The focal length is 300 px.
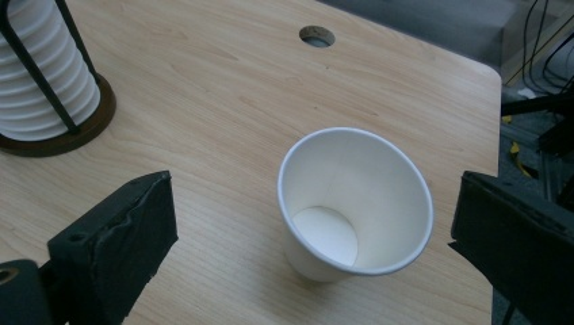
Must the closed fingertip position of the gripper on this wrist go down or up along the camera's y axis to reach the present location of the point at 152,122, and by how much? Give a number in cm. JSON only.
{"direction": "up", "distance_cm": 4.5}

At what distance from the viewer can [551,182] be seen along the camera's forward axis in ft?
3.874

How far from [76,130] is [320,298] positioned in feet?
0.794

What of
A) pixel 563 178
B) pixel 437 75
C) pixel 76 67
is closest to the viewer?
pixel 76 67

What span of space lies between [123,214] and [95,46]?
0.352 metres

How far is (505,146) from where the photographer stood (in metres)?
1.273

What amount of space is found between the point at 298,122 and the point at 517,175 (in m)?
1.299

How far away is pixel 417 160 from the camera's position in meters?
0.296

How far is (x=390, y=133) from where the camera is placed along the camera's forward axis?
312mm

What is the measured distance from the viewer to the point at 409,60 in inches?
15.37

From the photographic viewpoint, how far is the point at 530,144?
1.300 metres

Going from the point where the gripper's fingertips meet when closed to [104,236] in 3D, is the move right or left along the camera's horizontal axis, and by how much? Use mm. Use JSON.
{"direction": "left", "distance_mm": 46}

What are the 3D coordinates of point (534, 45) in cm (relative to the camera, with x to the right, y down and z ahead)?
(108.5, -51.2, 128.1)

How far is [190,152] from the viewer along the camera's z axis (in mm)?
270

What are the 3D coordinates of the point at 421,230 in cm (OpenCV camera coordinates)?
(7.4, 3.8, 16.0)

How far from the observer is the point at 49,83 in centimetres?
21.4

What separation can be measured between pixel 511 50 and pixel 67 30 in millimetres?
1848

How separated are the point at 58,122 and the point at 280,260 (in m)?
0.212

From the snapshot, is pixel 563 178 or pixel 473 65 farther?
pixel 563 178

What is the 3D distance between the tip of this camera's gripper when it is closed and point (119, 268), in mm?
68

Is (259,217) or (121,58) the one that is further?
(121,58)

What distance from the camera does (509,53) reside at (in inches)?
57.30

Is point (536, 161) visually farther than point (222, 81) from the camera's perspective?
Yes

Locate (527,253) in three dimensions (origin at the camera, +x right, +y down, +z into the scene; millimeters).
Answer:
(55, 21, 66)

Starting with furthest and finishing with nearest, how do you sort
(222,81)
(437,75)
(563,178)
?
1. (563,178)
2. (437,75)
3. (222,81)

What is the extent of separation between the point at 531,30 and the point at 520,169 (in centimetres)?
66.2

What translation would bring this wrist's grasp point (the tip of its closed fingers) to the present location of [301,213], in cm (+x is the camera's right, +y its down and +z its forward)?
(0.4, 3.6, 13.6)
